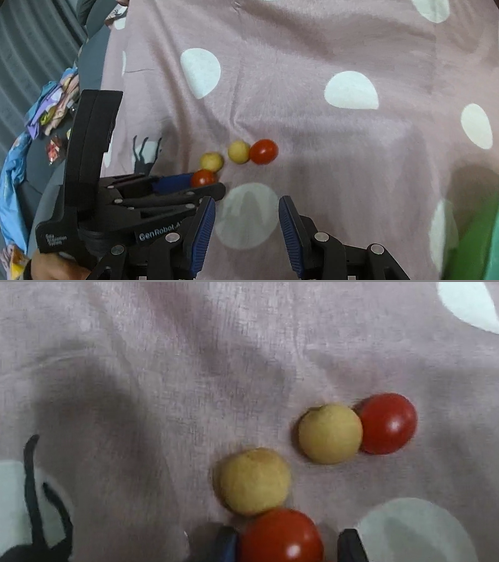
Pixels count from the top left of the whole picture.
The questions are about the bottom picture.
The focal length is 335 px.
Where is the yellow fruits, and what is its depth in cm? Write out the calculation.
Position in the image: (253, 480)
Endpoints: (242, 450), (263, 512)
Size in the image = √((263 − 242)² + (512 − 450)²) = 65 px
Real size ≈ 2.4 cm
Depth = focal length × real size ÷ size in the image = 335 × 2.4 ÷ 65 = 12.4 cm
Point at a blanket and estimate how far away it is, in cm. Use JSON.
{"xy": [348, 289], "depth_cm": 14.4}
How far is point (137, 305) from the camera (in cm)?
10.6
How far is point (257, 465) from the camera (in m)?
0.120
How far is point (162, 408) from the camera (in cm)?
11.5
